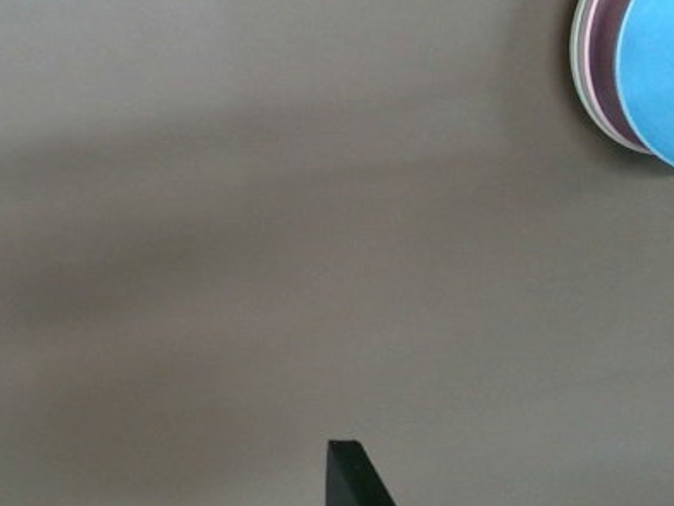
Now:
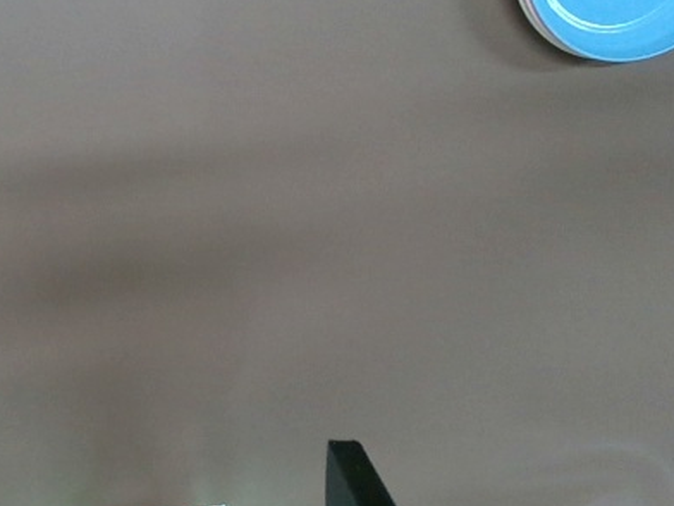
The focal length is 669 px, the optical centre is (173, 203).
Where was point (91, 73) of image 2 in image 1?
[119, 212]
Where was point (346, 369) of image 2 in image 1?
[413, 499]
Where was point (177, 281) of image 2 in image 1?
[226, 426]
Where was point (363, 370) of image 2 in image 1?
[431, 499]
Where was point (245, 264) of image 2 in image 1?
[298, 400]
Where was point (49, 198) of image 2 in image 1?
[77, 352]
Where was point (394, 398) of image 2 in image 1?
out of view
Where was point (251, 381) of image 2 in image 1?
out of view
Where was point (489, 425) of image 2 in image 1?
out of view
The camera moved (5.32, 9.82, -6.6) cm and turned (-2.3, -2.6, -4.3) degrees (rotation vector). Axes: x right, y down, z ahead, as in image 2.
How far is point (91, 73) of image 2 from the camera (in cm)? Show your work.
Same point in image 1: (119, 212)
Lens distortion: small
With the camera's turn undone = (119, 212) rotated by (2.3, 2.6, 4.3) degrees = (150, 182)
Disparity in y = 182 − 73 = 109 px
Pixels from centre = 182 − 203 = -21 px
Depth = (focal length × move down − pixels from centre × move ahead) / disparity = (669 × 9.82 − (-21) × (-6.6)) / 109 = (6569.58 − 138.6) / 109 = 6430.98 / 109 = 59.0 cm
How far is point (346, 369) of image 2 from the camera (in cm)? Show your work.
Same point in image 1: (413, 499)
Lens distortion: small
With the camera's turn undone = (413, 499) rotated by (2.3, 2.6, 4.3) degrees = (421, 490)
Disparity in y = 490 − 369 = 121 px
Pixels from centre = 490 − 203 = 287 px
Depth = (focal length × move down − pixels from centre × move ahead) / disparity = (669 × 9.82 − 287 × (-6.6)) / 121 = (6569.58 − (-1894.2)) / 121 = 8463.78 / 121 = 69.9 cm
